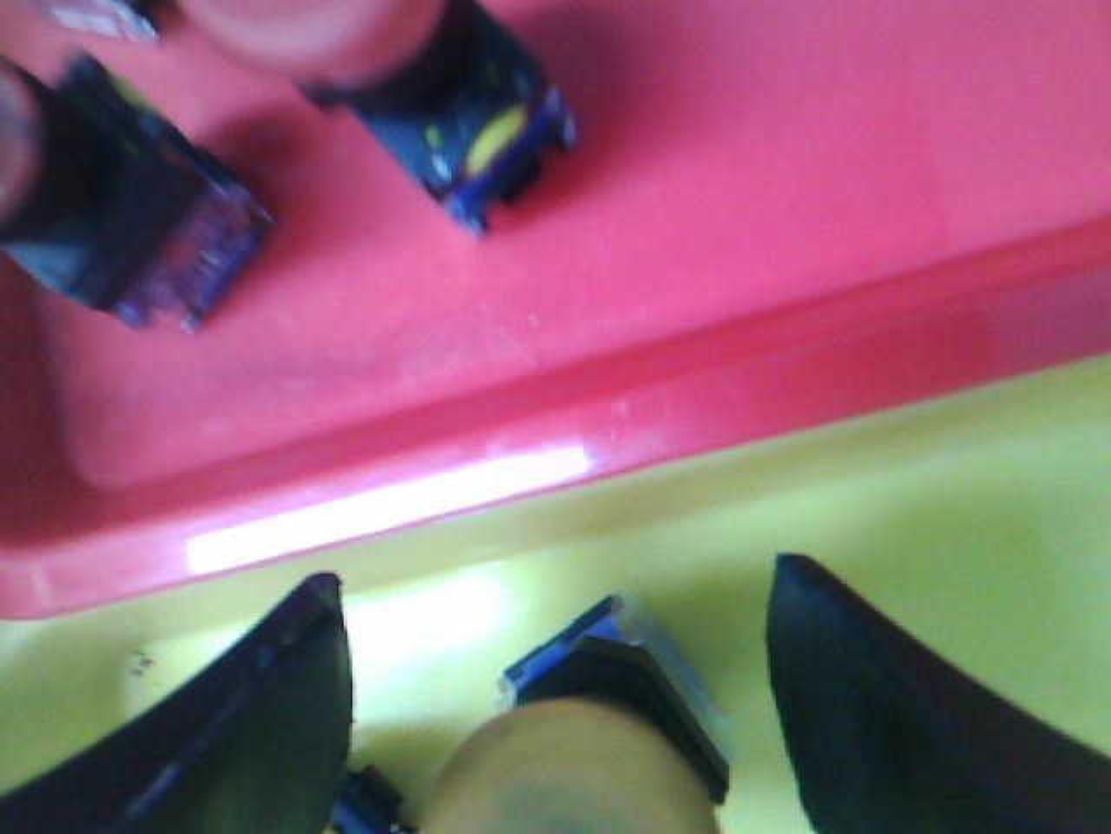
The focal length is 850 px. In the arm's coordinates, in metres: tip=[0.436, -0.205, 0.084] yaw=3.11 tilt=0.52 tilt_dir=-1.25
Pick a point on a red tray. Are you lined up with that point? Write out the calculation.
Red tray: pixel (823, 209)
Where the gripper would land: (628, 586)
Error right in the image ≈ 0.042 m
Error up in the image ≈ 0.074 m
Image right, in the arm's axes = (cos(yaw), sin(yaw)) = (cos(3.11), sin(3.11)) = (-1.000, 0.032)
Image up, in the arm's axes = (-sin(yaw), cos(yaw)) = (-0.032, -1.000)
Move = error right × image right + error up × image up = 0.042 × (-1.000, 0.032) + 0.074 × (-0.032, -1.000) = (-0.044, -0.073) m
Goal = tip + move = (0.436, -0.205) + (-0.044, -0.073) = (0.392, -0.278) m
Length of the move = √((-0.044)² + (-0.073)²) = 0.085 m
Lined up (within 0.02 m)? 0.085 ≥ 0.02, so no
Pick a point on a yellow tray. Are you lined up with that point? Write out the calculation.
Yellow tray: pixel (962, 508)
Where the gripper would land: (628, 586)
Error right in the image ≈ 0.065 m
Error up in the image ≈ 0.015 m
Image right, in the arm's axes = (cos(yaw), sin(yaw)) = (cos(3.11), sin(3.11)) = (-1.000, 0.032)
Image up, in the arm's axes = (-sin(yaw), cos(yaw)) = (-0.032, -1.000)
Move = error right × image right + error up × image up = 0.065 × (-1.000, 0.032) + 0.015 × (-0.032, -1.000) = (-0.065, -0.013) m
Goal = tip + move = (0.436, -0.205) + (-0.065, -0.013) = (0.371, -0.218) m
Length of the move = √((-0.065)² + (-0.013)²) = 0.066 m
Lined up (within 0.02 m)? 0.066 ≥ 0.02, so no
